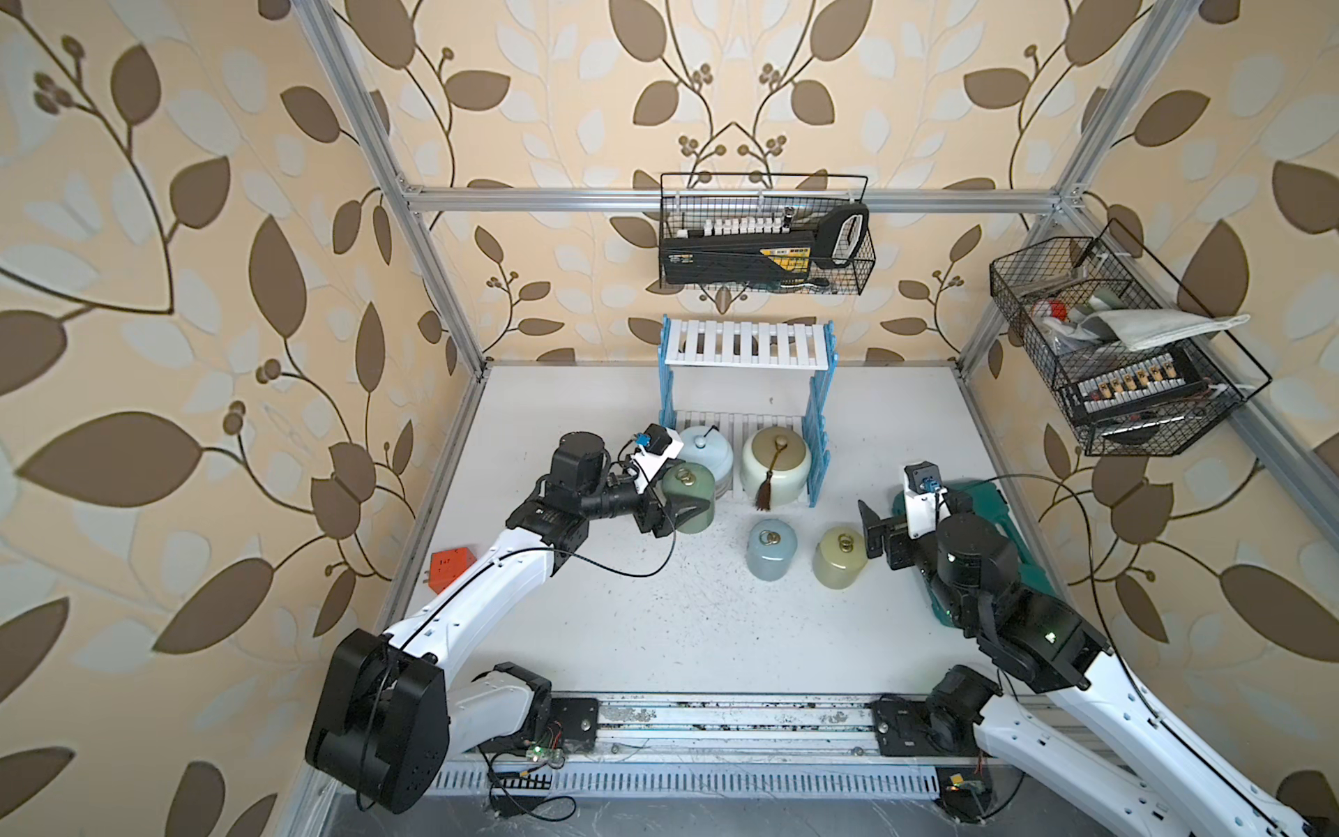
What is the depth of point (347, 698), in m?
0.418
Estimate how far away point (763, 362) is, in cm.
85.4
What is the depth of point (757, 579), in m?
0.901
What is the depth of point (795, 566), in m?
0.918
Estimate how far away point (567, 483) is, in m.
0.628
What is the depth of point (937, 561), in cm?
54.2
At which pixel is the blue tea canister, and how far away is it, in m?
(771, 543), 0.845 m
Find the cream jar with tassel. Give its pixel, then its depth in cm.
(776, 462), 90.7 cm
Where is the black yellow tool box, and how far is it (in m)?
(721, 257), 0.843 m
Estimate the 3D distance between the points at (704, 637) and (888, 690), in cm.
29.2
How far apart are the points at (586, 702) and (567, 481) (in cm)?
37.8
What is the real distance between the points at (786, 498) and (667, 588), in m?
0.266
